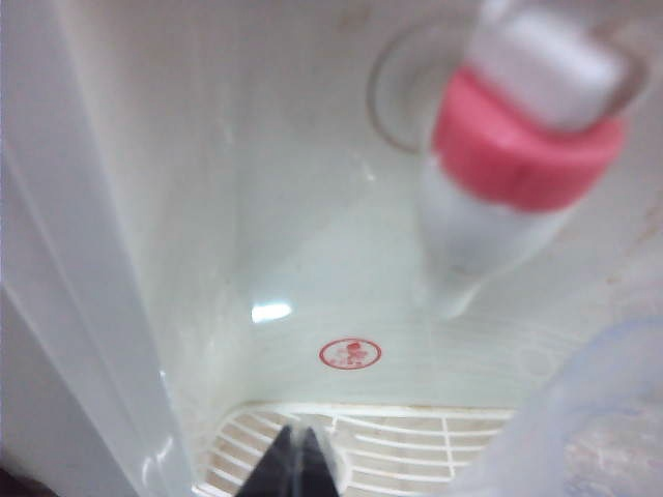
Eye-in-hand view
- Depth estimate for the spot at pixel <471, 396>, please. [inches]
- ~9.0 inches
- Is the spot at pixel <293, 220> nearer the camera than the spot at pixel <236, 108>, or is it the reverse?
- the spot at pixel <236, 108>
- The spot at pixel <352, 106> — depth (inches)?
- ~4.3 inches
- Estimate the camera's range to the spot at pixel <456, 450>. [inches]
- ~9.0 inches
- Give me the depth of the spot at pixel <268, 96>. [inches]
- ~4.2 inches
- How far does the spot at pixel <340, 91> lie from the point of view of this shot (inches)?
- ~4.2 inches
